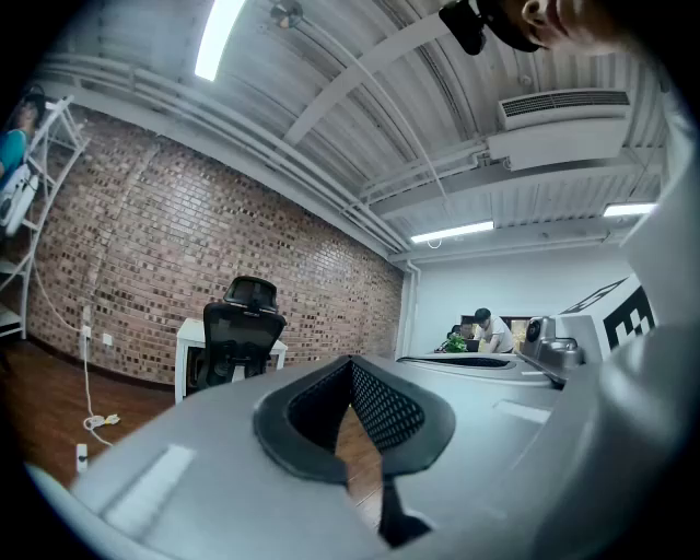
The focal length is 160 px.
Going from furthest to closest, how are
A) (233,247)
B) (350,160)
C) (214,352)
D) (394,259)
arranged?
(394,259) → (350,160) → (233,247) → (214,352)

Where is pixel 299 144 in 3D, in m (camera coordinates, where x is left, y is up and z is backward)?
(0.620, 1.610, -1.625)

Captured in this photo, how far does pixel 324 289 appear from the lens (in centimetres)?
221.9

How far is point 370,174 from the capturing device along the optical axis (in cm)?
198.1

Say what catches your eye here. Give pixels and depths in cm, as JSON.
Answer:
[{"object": "chair", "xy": [238, 334], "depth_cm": 85.5}]

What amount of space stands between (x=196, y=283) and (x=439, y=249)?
11.551 ft

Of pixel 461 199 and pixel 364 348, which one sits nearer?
pixel 461 199

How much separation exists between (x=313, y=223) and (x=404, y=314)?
109.77 inches

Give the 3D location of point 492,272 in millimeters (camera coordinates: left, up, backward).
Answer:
(-2700, 96, -2563)

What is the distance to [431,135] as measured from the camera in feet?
4.118

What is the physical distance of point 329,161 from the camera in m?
1.847

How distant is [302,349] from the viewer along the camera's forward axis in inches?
75.66

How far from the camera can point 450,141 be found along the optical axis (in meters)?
1.256

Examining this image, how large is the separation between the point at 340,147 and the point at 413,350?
364.4cm

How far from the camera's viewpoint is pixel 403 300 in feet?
12.360

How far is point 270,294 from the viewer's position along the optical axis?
1.009 meters

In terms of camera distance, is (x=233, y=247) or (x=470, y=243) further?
(x=470, y=243)

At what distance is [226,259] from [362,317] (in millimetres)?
2146
